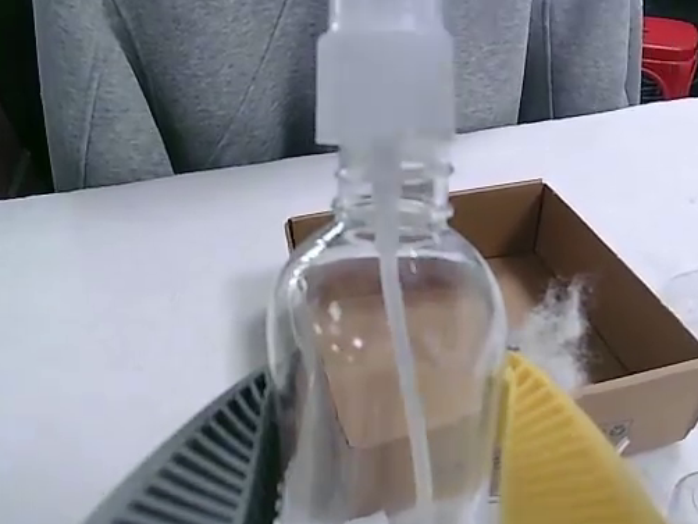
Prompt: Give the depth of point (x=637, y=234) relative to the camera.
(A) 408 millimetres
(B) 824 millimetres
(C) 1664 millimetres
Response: A

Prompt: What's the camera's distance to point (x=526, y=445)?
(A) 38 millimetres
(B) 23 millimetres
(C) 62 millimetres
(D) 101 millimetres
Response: D

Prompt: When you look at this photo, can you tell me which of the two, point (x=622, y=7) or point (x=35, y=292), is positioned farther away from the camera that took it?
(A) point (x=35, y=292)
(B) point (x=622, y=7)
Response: B

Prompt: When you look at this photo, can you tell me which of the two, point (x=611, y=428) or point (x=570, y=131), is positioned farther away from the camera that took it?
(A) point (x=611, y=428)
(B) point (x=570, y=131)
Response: B

